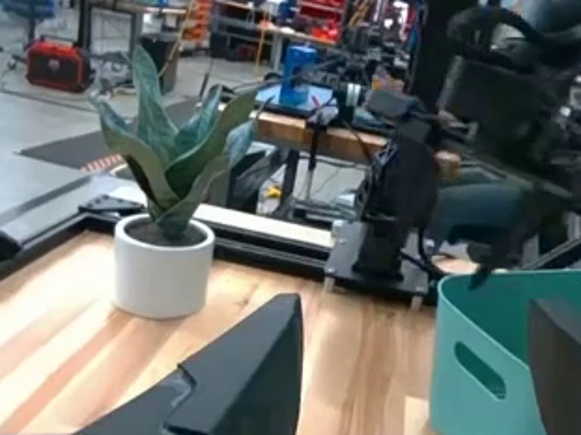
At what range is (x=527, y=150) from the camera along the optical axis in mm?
371

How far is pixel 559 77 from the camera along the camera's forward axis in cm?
35.6

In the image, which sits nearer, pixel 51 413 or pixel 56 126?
pixel 51 413

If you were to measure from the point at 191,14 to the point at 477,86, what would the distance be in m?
4.91

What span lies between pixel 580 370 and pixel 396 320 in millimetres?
616

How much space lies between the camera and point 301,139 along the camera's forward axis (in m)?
1.76

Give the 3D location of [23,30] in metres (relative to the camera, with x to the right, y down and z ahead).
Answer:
(-2.270, -1.611, 5.569)

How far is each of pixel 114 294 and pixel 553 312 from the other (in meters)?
0.59

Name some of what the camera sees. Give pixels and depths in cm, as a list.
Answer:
- tub (494, 424): 41.7 cm

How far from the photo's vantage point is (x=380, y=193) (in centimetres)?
70.0

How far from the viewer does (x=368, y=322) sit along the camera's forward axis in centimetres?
66.9

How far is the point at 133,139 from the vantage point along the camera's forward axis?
1.861 ft

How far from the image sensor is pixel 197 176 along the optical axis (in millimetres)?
589

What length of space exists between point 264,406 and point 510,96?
33.8 centimetres

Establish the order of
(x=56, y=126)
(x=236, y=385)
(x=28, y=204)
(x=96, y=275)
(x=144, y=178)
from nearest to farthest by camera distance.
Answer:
1. (x=236, y=385)
2. (x=144, y=178)
3. (x=96, y=275)
4. (x=28, y=204)
5. (x=56, y=126)

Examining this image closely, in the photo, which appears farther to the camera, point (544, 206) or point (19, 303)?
point (19, 303)

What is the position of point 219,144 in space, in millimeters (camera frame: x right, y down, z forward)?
(-63, -68, 577)

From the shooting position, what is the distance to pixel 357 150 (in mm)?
1713
